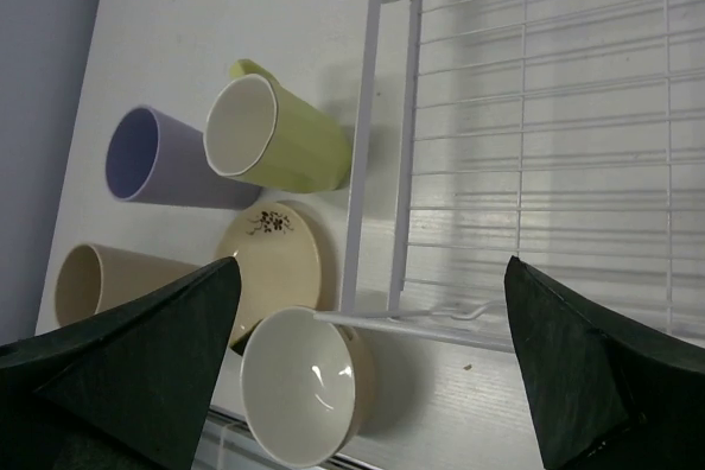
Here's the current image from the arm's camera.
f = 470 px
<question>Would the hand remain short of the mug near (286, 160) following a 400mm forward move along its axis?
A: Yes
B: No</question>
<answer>B</answer>
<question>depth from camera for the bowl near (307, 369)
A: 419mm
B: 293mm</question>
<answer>A</answer>
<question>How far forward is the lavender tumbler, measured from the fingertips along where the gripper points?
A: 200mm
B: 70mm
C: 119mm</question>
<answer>A</answer>
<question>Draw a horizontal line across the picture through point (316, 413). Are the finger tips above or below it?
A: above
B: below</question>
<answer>A</answer>
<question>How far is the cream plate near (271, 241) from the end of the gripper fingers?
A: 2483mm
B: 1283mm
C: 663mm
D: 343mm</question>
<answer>D</answer>
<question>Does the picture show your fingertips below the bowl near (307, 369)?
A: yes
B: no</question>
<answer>B</answer>
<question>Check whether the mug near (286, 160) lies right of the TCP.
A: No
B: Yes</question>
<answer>A</answer>
